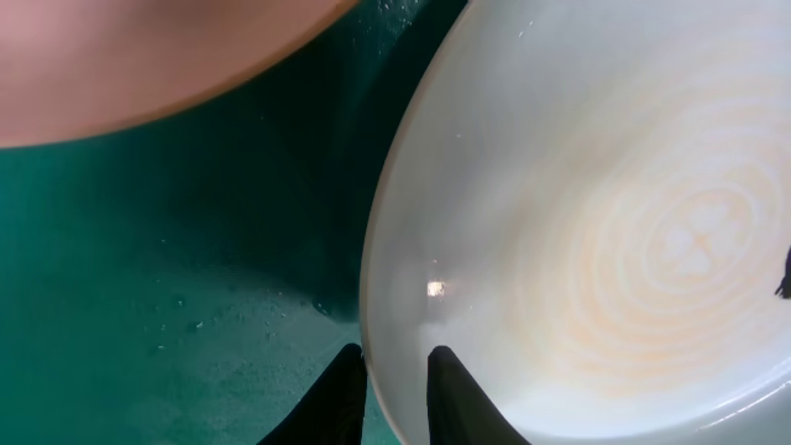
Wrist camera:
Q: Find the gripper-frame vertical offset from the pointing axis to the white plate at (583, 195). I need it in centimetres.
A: Up by 3.4 centimetres.
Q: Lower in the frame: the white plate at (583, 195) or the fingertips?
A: The fingertips.
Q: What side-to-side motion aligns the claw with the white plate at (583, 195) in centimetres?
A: Right by 4.8 centimetres.
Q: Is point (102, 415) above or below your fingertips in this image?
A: Below.
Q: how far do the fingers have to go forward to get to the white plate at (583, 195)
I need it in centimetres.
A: 2.3 centimetres.
